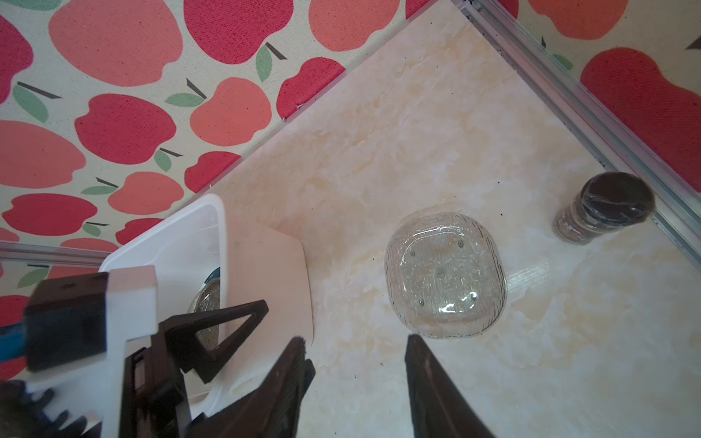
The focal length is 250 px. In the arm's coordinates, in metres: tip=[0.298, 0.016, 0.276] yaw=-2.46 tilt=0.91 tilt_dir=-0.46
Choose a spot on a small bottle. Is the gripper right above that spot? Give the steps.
Small bottle: at (614, 201)
Going straight down, the gripper lands at: (448, 313)
Error right in the image: about 0.146 m
Error up in the image: about 0.083 m
Image right, in the arm's axes = (cos(yaw), sin(yaw)) = (cos(-2.46), sin(-2.46)) = (-0.777, -0.630)
Image up, in the arm's axes = (-sin(yaw), cos(yaw)) = (0.630, -0.777)
Move = error right * image right + error up * image up = 0.146 * (-0.777, -0.630) + 0.083 * (0.630, -0.777) = (-0.061, -0.156) m
New position = tip + move = (0.298, 0.016) + (-0.061, -0.156) = (0.237, -0.140) m
Length of the move = sqrt((-0.061)^2 + (-0.156)^2) = 0.168 m
Lined up (within 0.02 m)? 0.168 >= 0.02, so no
